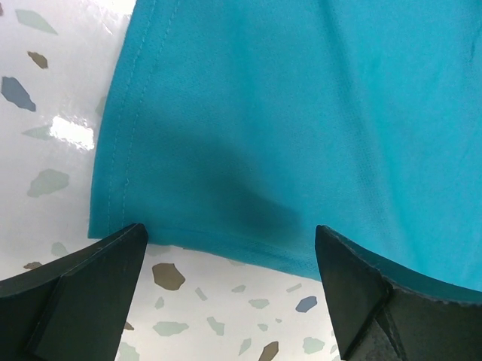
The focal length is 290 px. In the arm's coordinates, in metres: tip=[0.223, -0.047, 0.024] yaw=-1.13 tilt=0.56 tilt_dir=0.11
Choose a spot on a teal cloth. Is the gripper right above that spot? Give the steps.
Teal cloth: at (265, 120)
Going straight down, the gripper lands at: (224, 217)
Offset right in the image ≈ 0.022 m
Offset up in the image ≈ 0.053 m
Image right, in the arm's axes = (cos(yaw), sin(yaw)) = (cos(-1.13), sin(-1.13)) = (0.427, -0.904)
Image up, in the arm's axes = (-sin(yaw), cos(yaw)) = (0.904, 0.427)
Move = offset right × image right + offset up × image up = 0.022 × (0.427, -0.904) + 0.053 × (0.904, 0.427) = (0.057, 0.003) m
New position = tip + move = (0.223, -0.047) + (0.057, 0.003) = (0.280, -0.044) m
Length of the move = √(0.057² + 0.003²) = 0.057 m
Lined up (within 0.02 m)? 0.057 ≥ 0.02, so no
